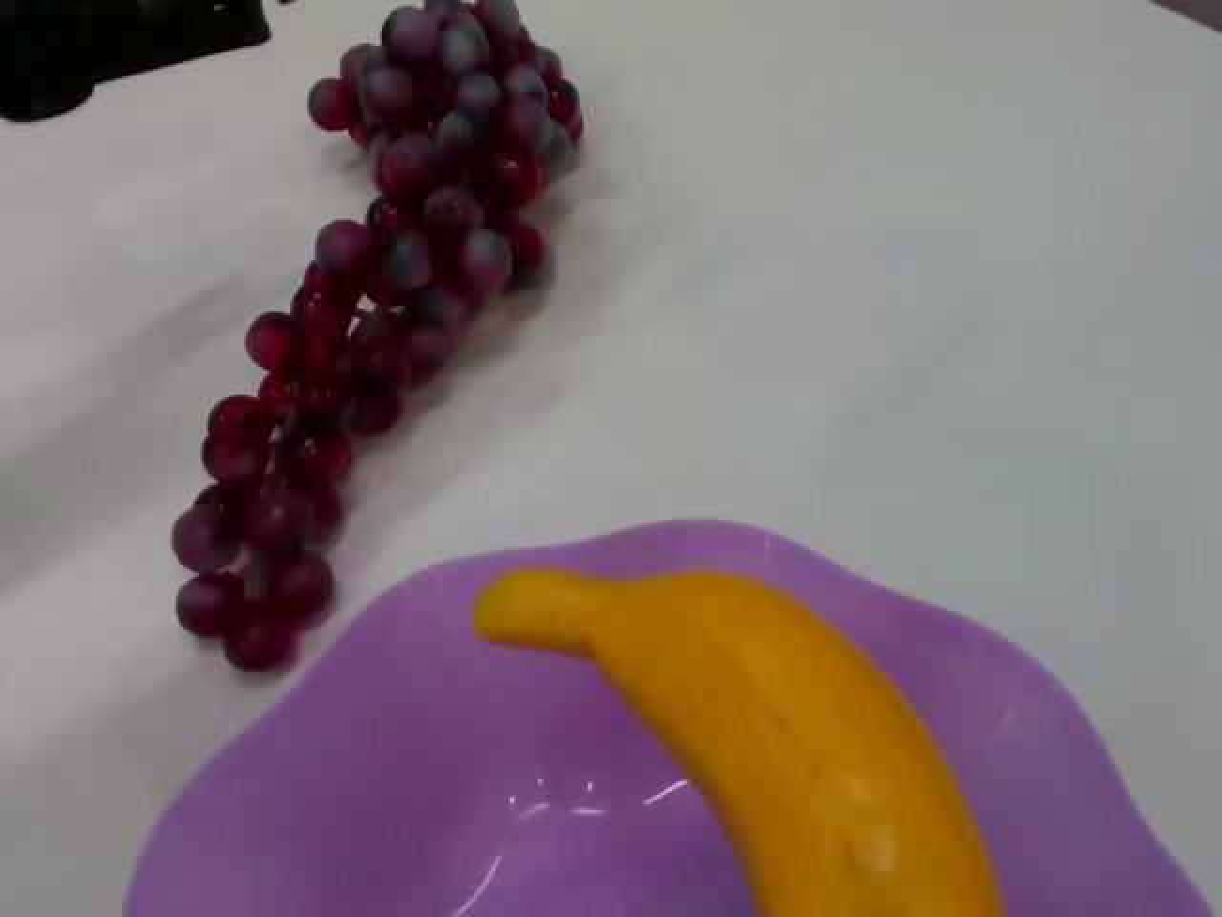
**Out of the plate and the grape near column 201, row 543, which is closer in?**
the plate

